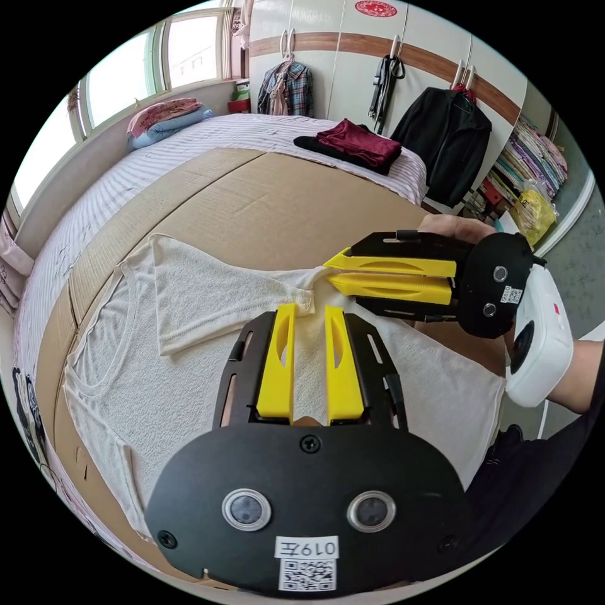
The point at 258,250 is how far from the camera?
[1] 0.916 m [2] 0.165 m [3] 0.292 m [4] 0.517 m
3
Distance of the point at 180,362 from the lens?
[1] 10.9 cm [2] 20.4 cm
2
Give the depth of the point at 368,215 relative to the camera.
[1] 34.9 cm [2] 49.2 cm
1
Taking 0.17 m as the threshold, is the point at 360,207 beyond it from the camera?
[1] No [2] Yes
2
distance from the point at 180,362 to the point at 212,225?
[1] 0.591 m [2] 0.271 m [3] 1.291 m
2
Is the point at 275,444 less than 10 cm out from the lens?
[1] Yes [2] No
1
